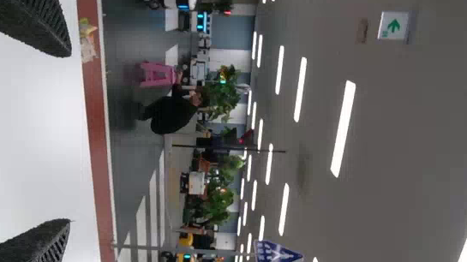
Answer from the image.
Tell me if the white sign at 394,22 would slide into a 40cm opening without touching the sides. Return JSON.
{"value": true}
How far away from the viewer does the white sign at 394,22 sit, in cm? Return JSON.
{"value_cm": 285.2}
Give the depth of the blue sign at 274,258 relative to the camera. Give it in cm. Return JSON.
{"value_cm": 349.3}
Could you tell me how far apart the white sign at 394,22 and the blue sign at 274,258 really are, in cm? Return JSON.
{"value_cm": 249.7}
